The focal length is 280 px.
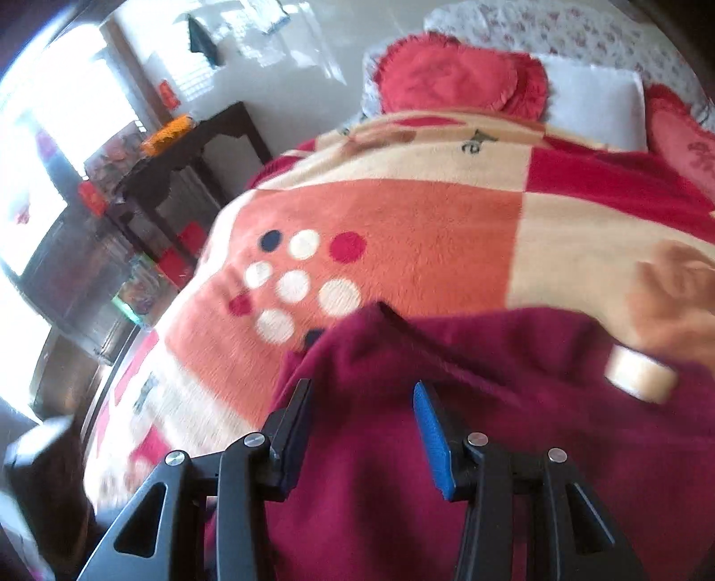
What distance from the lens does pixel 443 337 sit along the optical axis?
13.8 cm

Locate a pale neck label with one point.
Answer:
[639, 373]

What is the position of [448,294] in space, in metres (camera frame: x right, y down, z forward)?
(0.054, -0.014, 0.161)

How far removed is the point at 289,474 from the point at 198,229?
1628 mm

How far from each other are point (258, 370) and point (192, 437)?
0.311 ft

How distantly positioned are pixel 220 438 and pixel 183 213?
222.9 cm

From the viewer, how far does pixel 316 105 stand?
1.039 metres

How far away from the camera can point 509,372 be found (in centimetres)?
12.0

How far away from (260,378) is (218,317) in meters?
0.093

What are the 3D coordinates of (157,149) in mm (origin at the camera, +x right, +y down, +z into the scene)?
(-1014, -845, 915)

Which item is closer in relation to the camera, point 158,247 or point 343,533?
point 343,533

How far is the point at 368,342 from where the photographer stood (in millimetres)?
137

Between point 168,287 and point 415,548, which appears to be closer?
point 415,548

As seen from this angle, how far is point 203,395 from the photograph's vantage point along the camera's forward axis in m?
0.218

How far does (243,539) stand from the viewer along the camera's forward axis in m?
0.040

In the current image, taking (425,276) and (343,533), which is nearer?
(343,533)

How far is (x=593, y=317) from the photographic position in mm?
108

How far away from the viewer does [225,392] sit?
0.700 feet
